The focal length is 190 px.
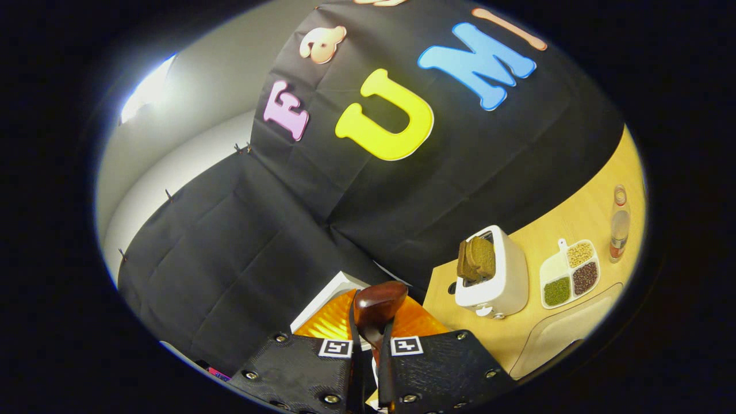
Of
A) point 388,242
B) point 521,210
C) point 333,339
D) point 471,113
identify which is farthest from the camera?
point 388,242

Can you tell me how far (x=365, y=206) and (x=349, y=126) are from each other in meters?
0.383

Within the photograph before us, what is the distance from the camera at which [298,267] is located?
0.960m

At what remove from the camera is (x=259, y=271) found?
859 mm

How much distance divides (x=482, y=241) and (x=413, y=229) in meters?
0.396

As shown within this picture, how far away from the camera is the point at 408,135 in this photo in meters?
0.578

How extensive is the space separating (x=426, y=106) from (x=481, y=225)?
53.7 cm

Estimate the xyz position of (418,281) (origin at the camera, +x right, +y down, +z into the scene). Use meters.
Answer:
(0.244, 0.410, 0.859)

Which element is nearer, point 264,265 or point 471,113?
point 471,113

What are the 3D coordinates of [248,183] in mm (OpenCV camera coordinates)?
(-732, -184, 926)

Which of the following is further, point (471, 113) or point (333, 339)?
point (471, 113)

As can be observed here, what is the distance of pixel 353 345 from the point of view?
0.066m

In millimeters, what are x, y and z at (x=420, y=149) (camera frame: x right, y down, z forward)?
(174, -239, 593)

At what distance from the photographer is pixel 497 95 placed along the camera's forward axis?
13.86 inches

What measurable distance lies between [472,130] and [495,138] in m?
0.083

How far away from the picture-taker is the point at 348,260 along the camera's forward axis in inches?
33.91

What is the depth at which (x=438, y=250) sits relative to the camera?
2.472 feet

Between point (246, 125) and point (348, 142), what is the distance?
207.4cm

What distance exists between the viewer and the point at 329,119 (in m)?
0.654

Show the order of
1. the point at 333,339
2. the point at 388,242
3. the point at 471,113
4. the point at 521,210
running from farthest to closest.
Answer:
the point at 388,242 → the point at 521,210 → the point at 471,113 → the point at 333,339

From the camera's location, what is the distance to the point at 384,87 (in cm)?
50.6

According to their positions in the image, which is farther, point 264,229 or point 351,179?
point 264,229

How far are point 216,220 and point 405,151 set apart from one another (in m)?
1.124
